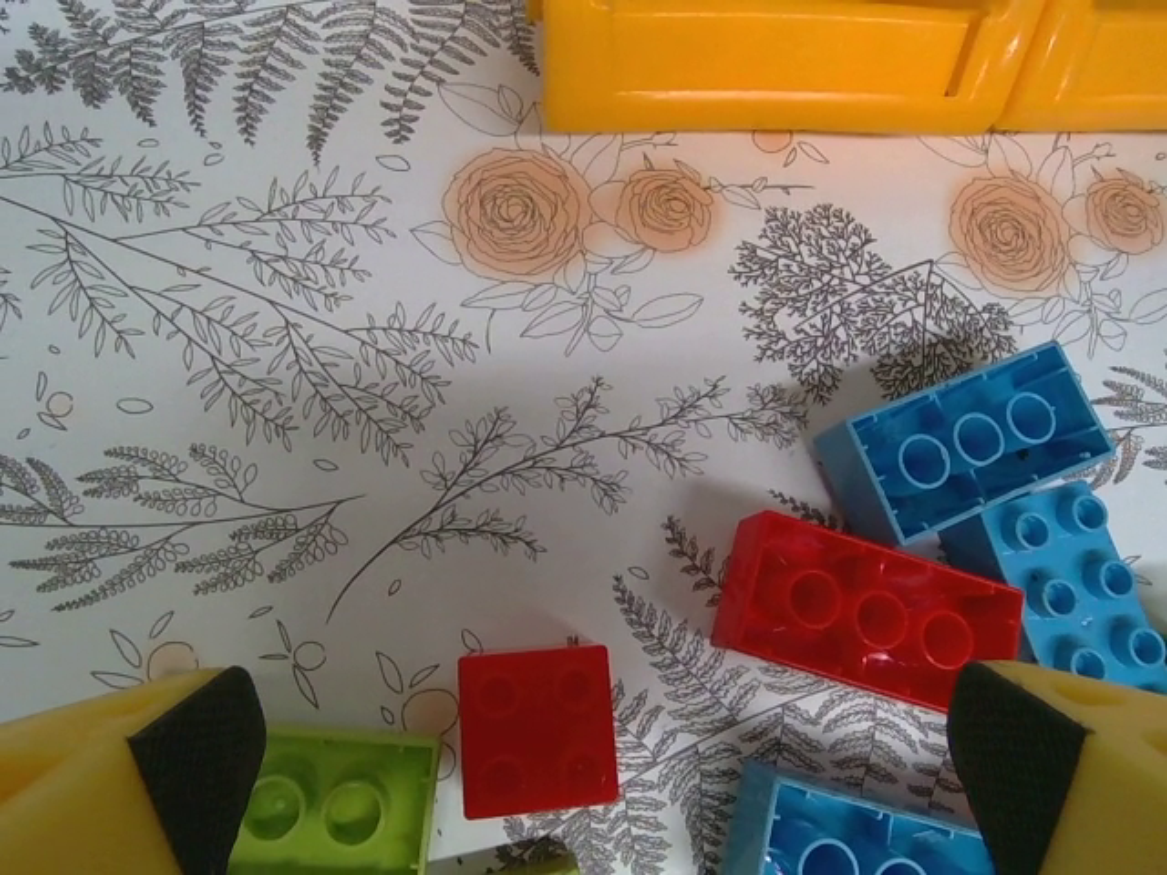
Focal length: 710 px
Viewed from the camera, which direction does the long red brick seen at (x=867, y=611) move if it trades places with the lime brick seen at (x=338, y=802): left or right? left
If the arm picks up the long red brick seen at (x=867, y=611) and sets it down on the lime brick seen at (x=338, y=802), is its sideways motion in the image rightward? no
